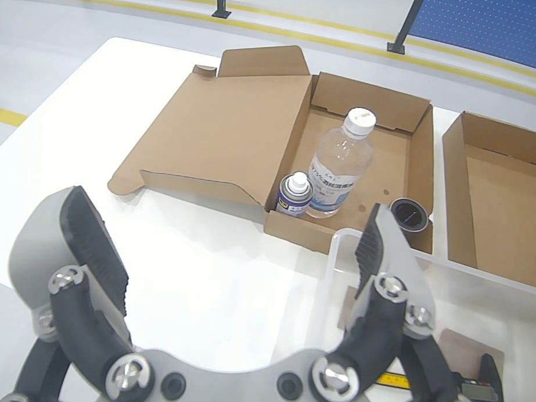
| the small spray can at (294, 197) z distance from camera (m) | 0.34 |
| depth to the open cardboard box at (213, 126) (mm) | 496 |
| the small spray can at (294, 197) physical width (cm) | 4 |
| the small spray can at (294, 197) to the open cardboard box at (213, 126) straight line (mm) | 224 |
